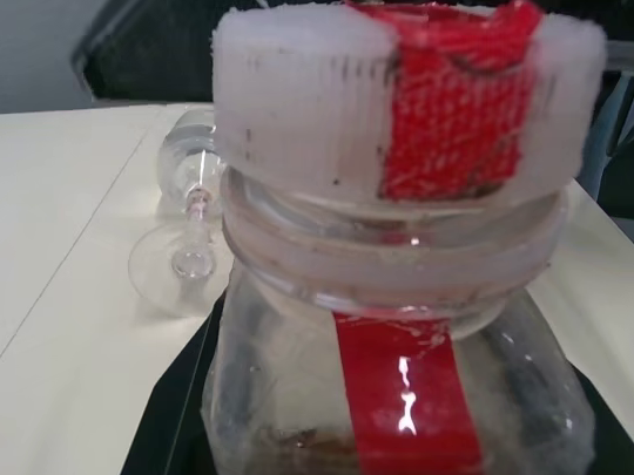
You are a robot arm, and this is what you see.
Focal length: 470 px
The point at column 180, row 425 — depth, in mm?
It's roughly 60 mm from the lens.

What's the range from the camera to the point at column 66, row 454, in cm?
I'd estimate 21.1 cm.

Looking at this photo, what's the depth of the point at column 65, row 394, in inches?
It's 9.3 in away.

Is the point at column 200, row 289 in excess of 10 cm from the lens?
Yes

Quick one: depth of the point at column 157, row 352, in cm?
The depth is 25.6 cm.

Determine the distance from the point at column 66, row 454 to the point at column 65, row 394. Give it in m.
About 0.036 m.

